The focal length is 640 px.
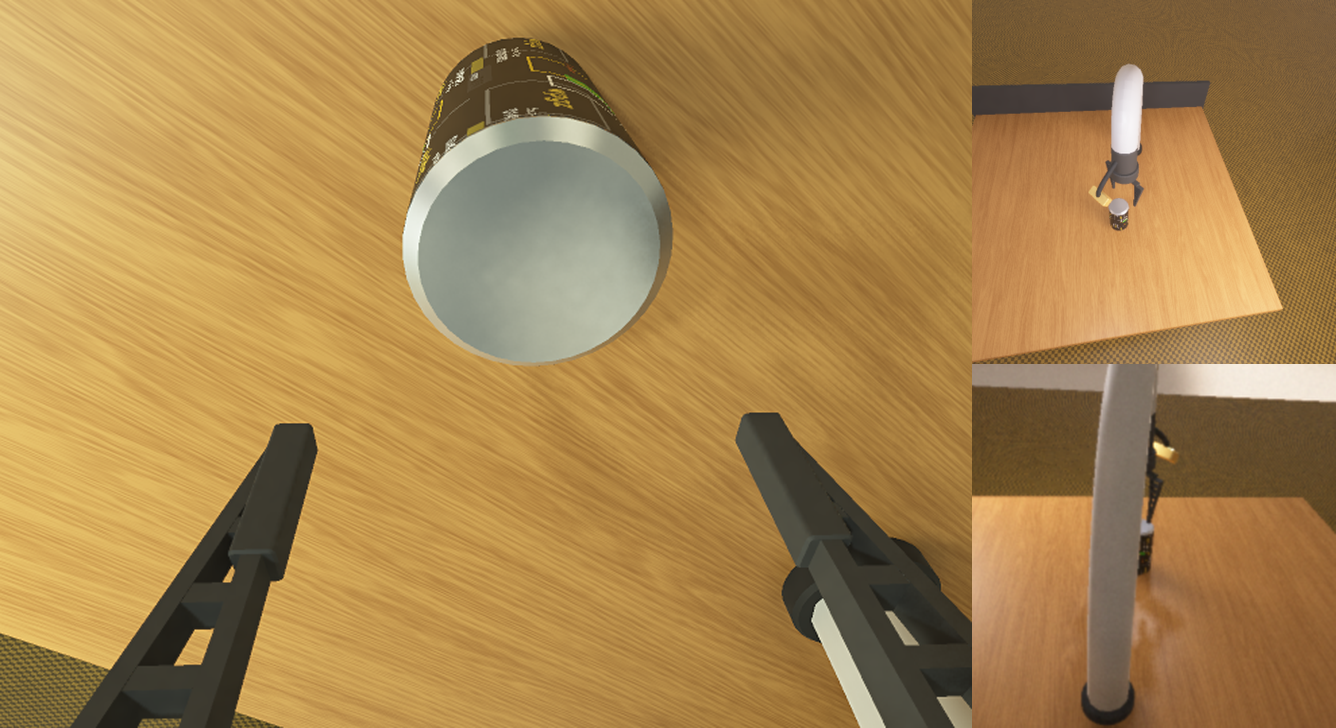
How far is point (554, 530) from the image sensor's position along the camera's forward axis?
15.34 inches

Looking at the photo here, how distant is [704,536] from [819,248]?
0.19 metres

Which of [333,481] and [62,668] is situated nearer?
[333,481]

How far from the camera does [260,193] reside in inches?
10.58

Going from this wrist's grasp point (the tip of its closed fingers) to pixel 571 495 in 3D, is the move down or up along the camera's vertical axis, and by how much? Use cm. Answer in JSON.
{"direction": "down", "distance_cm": 6.2}

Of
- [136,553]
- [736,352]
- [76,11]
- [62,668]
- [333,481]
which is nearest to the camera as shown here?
[76,11]

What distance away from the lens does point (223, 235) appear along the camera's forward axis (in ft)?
0.92

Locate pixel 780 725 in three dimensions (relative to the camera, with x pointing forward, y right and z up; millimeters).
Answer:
(528, 242, -299)

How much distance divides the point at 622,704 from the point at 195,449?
0.38 m

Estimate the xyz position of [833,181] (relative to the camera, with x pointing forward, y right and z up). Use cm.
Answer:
(26.7, 14.5, 7.6)

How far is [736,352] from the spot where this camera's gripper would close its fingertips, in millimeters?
216

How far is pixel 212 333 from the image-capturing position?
30.8 centimetres

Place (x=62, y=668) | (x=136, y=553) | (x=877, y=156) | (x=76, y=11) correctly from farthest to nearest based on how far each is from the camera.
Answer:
(x=62, y=668)
(x=136, y=553)
(x=877, y=156)
(x=76, y=11)

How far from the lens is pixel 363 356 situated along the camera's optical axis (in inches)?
12.44

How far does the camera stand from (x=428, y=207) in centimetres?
14.6

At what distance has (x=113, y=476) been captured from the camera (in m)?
0.36

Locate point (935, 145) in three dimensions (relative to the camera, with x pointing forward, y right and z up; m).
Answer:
(0.259, 0.182, 0.088)

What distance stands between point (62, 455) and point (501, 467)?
241mm

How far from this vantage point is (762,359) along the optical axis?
0.32m

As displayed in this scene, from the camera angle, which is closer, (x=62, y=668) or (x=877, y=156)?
(x=877, y=156)

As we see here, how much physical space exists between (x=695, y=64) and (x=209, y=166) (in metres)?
0.20

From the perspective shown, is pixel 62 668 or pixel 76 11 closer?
pixel 76 11

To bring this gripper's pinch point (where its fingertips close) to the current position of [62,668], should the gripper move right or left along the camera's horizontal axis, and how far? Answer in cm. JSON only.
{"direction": "left", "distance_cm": 120.6}

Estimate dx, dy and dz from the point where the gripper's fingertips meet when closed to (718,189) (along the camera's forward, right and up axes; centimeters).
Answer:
(13.5, 8.9, 8.8)

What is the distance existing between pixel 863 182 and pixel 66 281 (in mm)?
352

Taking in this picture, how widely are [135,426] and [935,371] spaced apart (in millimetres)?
416

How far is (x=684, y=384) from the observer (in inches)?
12.87
